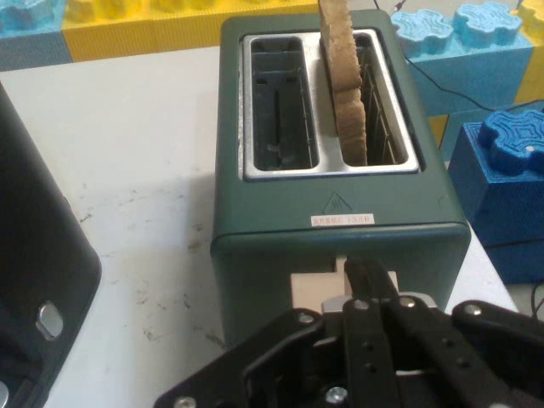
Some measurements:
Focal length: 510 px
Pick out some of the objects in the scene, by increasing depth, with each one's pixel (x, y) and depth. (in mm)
1. green toaster: [287, 202], 253 mm
2. bread slice: [343, 66], 267 mm
3. light blue toy block: [496, 167], 827 mm
4. light blue toy block: [31, 36], 861 mm
5. yellow toy block: [92, 30], 878 mm
6. light blue toy block: [522, 262], 976 mm
7. light blue toy block: [482, 54], 1062 mm
8. yellow toy block: [437, 123], 1178 mm
9. light blue toy block: [455, 122], 1185 mm

